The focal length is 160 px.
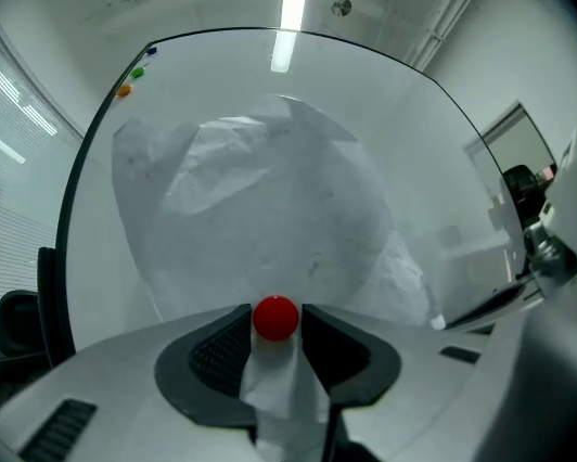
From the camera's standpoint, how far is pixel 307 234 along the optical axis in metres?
0.121

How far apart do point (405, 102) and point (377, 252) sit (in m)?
0.335

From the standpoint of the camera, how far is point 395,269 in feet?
0.424

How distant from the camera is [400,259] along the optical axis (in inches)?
5.24

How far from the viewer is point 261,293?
0.345 feet

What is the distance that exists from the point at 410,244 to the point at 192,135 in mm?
223

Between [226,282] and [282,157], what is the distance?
0.344 feet

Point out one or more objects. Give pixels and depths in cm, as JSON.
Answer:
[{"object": "whiteboard", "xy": [411, 158], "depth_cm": 18.0}, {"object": "small red magnet", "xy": [276, 318], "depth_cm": 10.3}]

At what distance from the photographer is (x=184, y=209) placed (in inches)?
3.95

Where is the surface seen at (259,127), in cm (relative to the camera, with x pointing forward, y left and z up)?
(12.8, 2.4, 9.1)

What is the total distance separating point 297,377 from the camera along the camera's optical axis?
0.304 ft

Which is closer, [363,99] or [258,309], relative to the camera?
[258,309]

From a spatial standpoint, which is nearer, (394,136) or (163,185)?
(163,185)

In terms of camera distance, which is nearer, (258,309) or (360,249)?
(258,309)

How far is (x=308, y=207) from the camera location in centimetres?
12.6

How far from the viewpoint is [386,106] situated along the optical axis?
21.0 centimetres

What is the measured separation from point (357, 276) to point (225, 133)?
158mm

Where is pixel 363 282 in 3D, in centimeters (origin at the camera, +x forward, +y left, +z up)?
(12.1, -5.9, -4.0)
